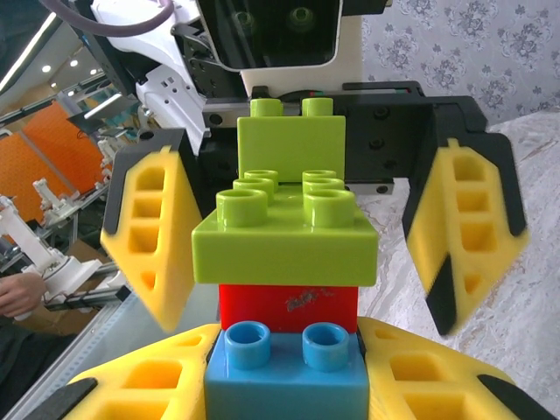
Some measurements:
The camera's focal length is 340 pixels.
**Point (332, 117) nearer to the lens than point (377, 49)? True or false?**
true

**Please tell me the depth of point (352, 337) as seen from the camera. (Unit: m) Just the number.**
0.079

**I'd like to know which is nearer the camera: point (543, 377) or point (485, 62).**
point (543, 377)

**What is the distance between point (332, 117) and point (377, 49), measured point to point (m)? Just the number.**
0.579

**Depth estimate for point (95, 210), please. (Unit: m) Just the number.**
3.434

